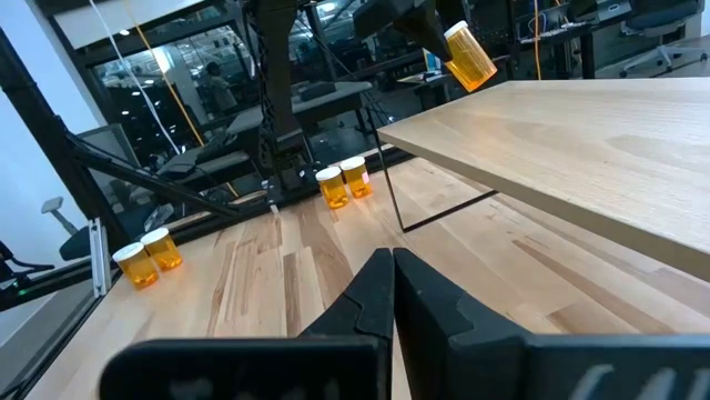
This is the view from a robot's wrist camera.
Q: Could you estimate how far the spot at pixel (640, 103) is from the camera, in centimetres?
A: 24.6
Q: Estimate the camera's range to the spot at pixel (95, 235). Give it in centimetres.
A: 66.3
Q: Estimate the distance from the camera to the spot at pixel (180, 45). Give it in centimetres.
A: 346.3
